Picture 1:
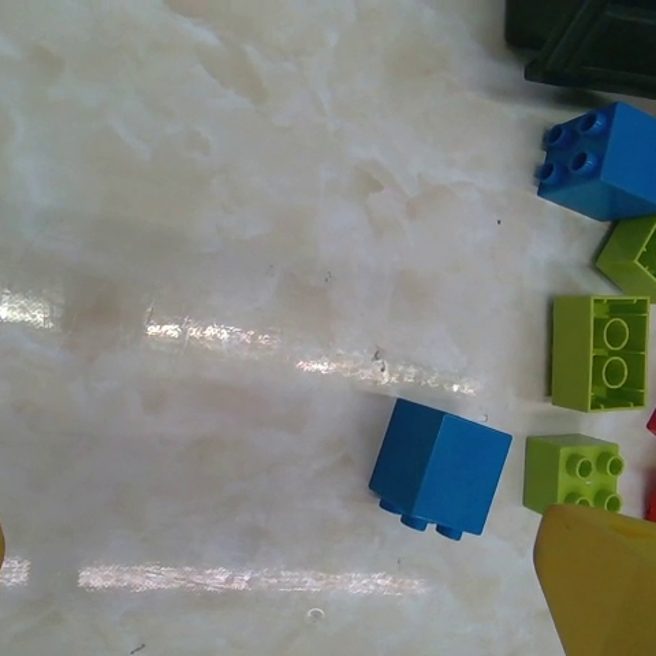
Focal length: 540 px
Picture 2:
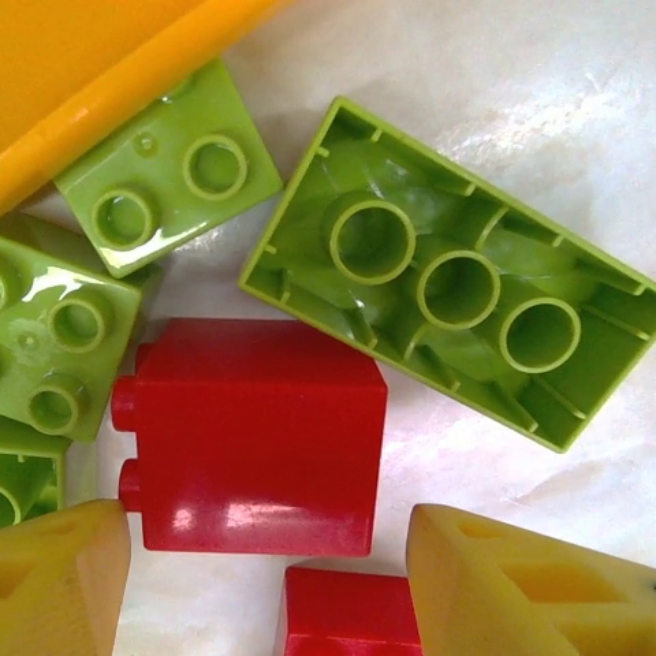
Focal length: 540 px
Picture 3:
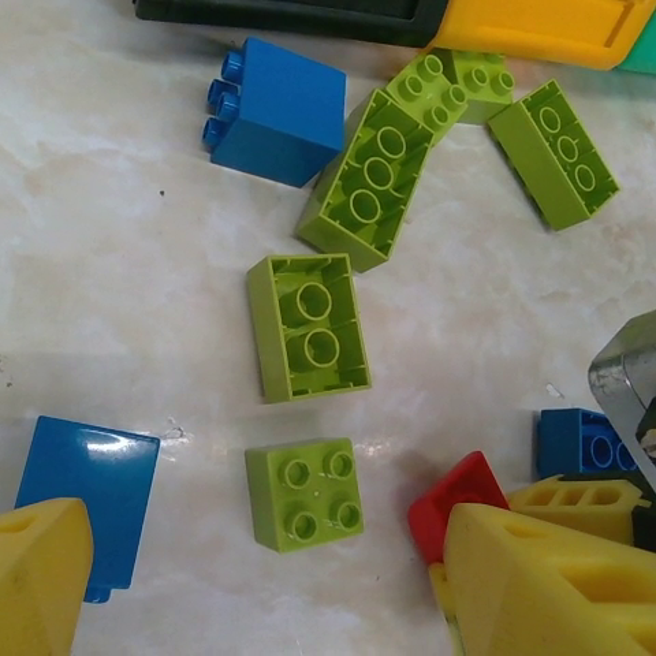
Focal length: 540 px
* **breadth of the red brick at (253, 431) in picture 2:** 3.8 cm
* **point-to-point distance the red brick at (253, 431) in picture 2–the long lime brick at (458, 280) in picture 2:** 4.4 cm
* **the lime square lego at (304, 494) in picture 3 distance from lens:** 17.1 cm
